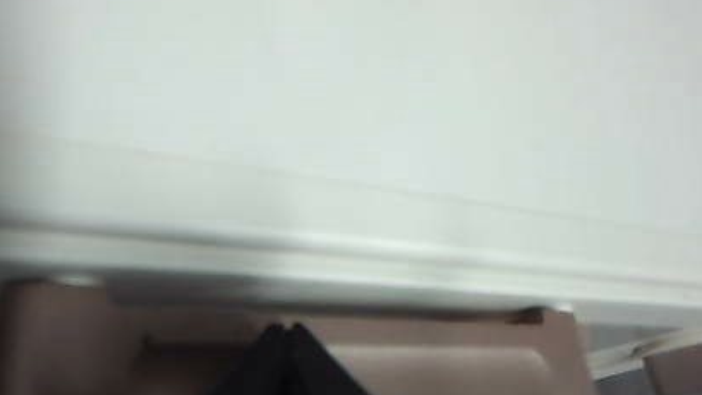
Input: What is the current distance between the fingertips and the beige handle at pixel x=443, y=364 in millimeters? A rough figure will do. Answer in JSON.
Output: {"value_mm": 41}
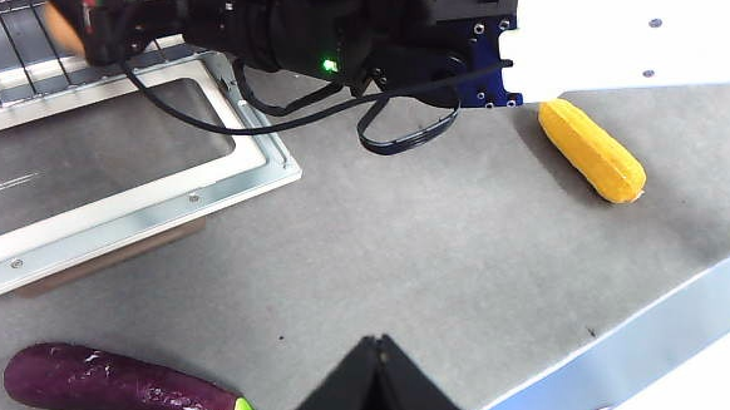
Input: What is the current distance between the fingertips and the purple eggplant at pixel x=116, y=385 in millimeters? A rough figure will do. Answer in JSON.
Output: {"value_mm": 306}
